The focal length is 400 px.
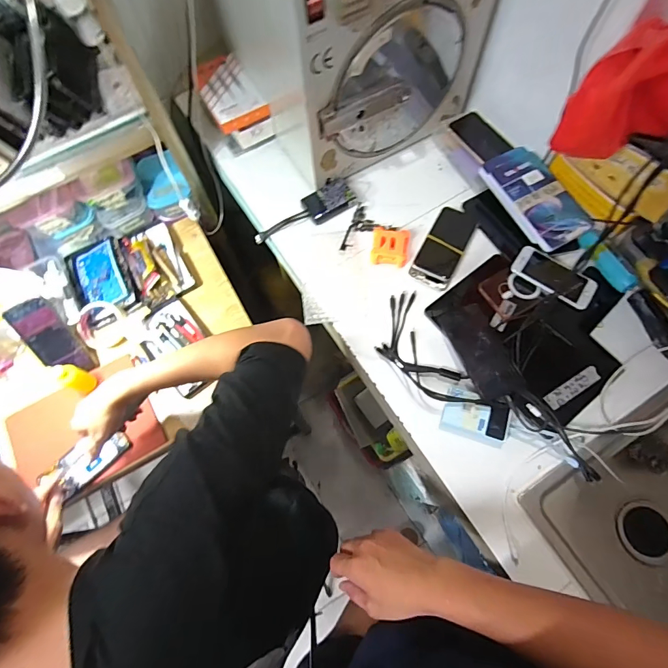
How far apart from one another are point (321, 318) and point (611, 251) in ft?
1.636

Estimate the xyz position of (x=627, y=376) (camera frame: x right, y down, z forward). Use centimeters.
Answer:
(46.4, 6.7, 62.7)

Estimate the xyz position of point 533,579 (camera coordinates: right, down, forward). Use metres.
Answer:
(0.270, 0.333, 0.539)

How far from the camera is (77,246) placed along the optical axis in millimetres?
908

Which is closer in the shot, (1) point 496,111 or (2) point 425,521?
(1) point 496,111

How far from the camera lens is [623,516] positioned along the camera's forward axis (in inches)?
27.52

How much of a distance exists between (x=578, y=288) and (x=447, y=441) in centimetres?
35.0

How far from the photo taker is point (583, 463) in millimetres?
581

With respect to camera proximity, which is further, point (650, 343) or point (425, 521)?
point (425, 521)

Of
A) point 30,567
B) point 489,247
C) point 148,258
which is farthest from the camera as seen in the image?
point 148,258

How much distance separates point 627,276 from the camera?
2.141 feet

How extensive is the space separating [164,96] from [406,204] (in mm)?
576

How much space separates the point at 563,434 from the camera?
0.591 m

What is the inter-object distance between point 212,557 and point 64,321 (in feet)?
1.866

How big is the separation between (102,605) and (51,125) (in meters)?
0.706

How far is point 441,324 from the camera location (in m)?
0.677

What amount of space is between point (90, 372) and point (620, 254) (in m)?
0.980

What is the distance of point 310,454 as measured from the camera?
1.916m

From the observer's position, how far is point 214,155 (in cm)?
84.2

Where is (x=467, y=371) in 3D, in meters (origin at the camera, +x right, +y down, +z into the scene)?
(0.215, 0.060, 0.641)

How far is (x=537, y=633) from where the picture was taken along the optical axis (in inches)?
14.44

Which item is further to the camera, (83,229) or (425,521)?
(425,521)

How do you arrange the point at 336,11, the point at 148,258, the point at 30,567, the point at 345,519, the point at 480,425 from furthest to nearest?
the point at 345,519, the point at 148,258, the point at 480,425, the point at 336,11, the point at 30,567
